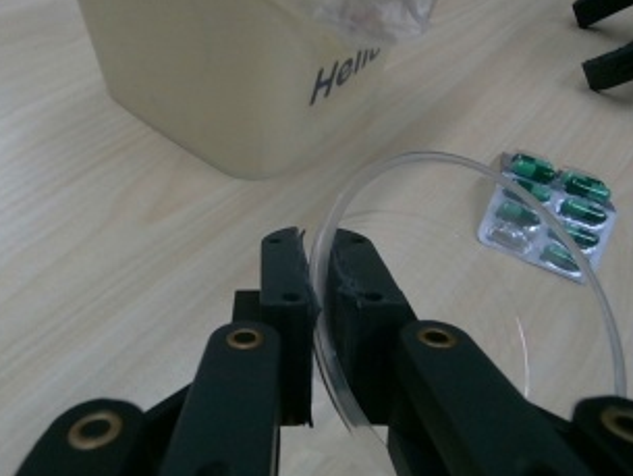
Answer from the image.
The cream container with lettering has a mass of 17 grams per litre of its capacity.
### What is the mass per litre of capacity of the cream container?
17 grams per litre

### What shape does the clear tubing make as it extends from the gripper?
It bends in a rounded arc.

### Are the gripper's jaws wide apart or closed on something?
Closed on something

### distance from camera to the bin located at <254, 71> in centimetres?
19.2 centimetres

### Please tell me the depth of the blister pack located at <582, 210> as seen from the camera. Measure in centimetres.
24.3 centimetres

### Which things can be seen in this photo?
A black gripper, a clear tube, a pack of green capsules, a cream container with lettering and some black parts at the top right are on or above a wood-grain surface.

### Depth estimate for point <152, 117>, please. Measure in centimetres.
25.3 centimetres

